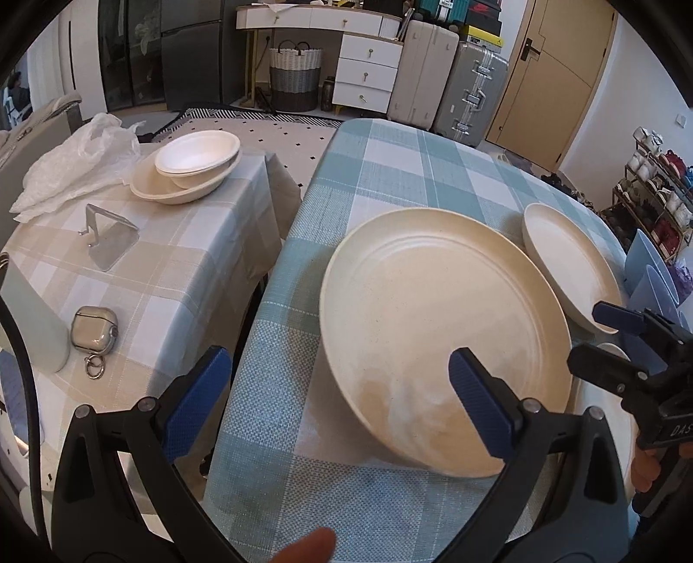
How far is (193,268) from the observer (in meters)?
0.33

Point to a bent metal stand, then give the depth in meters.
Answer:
(110,238), 0.333 meters

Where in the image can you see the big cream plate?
(438, 328)

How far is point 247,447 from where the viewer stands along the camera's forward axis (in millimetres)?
135

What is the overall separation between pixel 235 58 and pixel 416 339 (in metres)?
2.50

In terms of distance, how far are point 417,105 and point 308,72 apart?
0.89 m

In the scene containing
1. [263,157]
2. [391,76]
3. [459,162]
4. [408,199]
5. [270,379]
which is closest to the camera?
[270,379]

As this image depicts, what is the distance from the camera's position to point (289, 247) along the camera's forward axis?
24.1cm

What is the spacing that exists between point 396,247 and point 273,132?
1.74 m

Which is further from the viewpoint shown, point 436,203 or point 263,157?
point 263,157

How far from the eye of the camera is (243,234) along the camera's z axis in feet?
1.57

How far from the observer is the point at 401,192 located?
0.33 m

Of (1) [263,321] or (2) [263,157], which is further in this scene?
(2) [263,157]

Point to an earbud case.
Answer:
[94, 328]

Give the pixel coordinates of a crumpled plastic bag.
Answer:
[73,164]

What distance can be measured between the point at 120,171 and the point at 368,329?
0.66 metres

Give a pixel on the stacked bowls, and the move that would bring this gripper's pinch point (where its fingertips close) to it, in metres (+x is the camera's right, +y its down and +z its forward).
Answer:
[190,169], offset (-0.239, -0.201, 0.228)

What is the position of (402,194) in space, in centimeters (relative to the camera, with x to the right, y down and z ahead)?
(8.2, -10.0, 32.4)

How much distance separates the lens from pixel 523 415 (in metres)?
0.06

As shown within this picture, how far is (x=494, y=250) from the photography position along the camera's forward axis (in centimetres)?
24.9

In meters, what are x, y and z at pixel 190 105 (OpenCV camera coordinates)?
(-1.334, -1.509, 1.772)

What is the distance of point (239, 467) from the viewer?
125 mm
